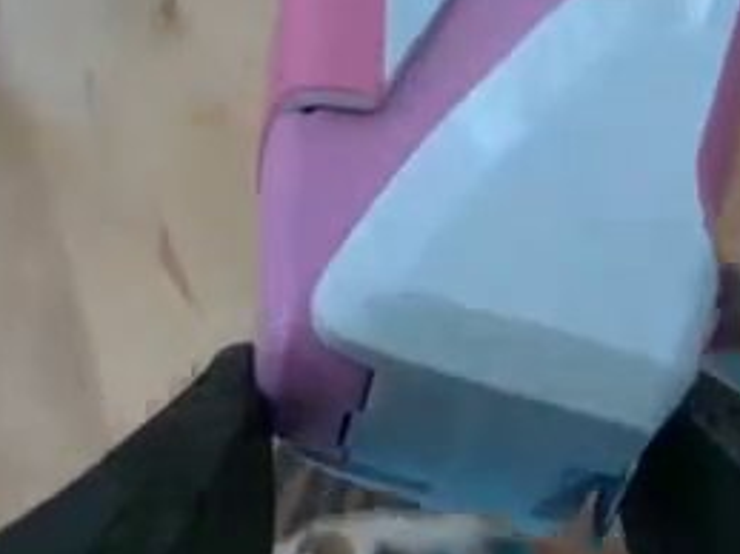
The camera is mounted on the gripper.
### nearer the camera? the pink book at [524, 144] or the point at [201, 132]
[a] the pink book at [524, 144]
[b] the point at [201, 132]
a

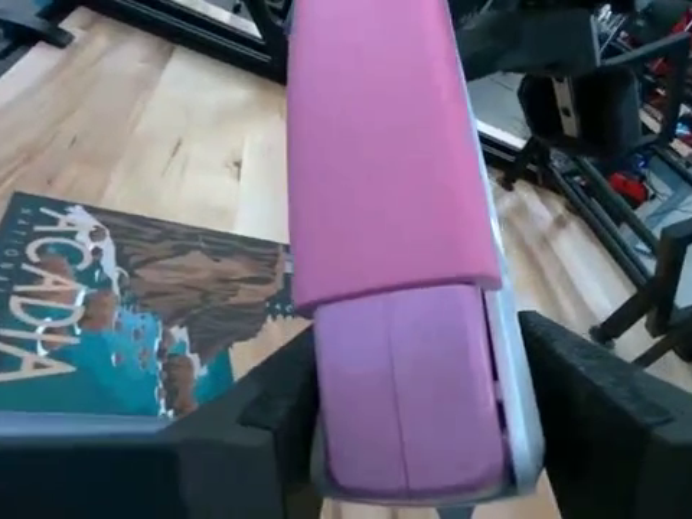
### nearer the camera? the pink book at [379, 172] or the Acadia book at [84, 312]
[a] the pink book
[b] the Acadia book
a

